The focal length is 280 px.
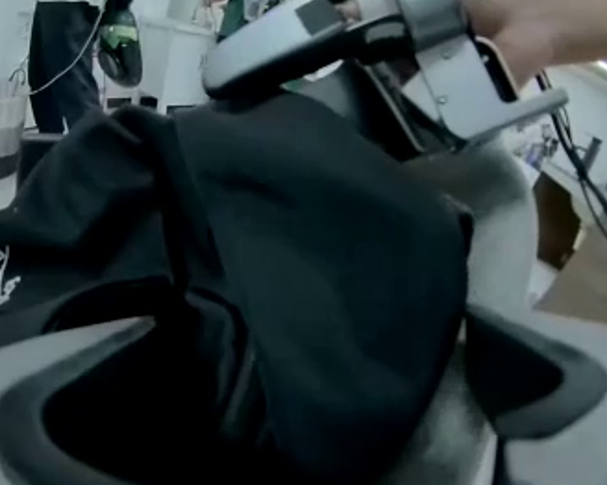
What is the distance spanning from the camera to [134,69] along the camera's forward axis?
3.433 feet

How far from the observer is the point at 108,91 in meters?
1.797

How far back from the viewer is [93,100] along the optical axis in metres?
0.933

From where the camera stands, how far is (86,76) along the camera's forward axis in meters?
0.861

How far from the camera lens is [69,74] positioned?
2.649 ft

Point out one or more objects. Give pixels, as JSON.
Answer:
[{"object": "bag", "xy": [258, 248]}]
